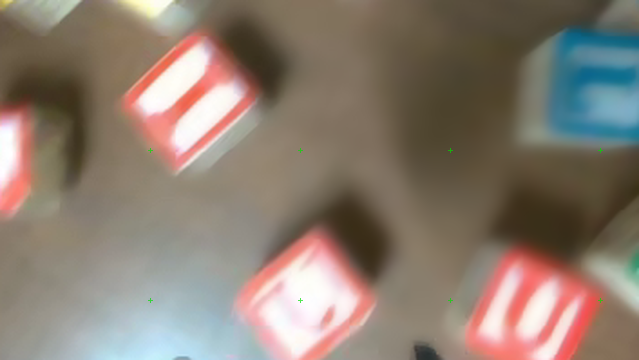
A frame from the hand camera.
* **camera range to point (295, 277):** 0.176 m.
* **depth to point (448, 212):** 0.204 m.
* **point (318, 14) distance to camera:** 0.207 m.
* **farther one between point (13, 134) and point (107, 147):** Point (107, 147).
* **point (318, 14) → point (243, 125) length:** 0.050 m.
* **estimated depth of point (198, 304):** 0.206 m.
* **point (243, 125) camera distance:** 0.189 m.
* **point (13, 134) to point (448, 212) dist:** 0.145 m.
